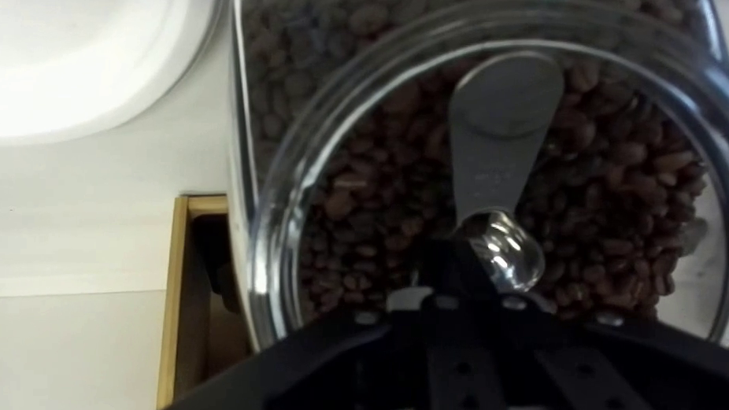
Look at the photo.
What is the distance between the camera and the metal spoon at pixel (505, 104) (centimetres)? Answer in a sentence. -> The camera sees the metal spoon at pixel (505, 104) at a depth of 15.2 centimeters.
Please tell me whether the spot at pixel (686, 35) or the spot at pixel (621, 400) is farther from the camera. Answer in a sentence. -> Depth comparison of the spot at pixel (686, 35) and the spot at pixel (621, 400): the farther is the spot at pixel (686, 35).
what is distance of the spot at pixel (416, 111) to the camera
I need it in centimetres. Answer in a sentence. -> The distance between the camera and the spot at pixel (416, 111) comes out to 15.2 centimeters.
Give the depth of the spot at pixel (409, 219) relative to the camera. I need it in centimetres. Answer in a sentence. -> The distance between the lens and the spot at pixel (409, 219) is 16.7 centimeters.
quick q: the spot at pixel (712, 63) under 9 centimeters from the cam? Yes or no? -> no
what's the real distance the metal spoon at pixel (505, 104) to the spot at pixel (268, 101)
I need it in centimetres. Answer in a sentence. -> The estimated distance from the spot at pixel (268, 101) to the metal spoon at pixel (505, 104) is 6.3 centimeters.
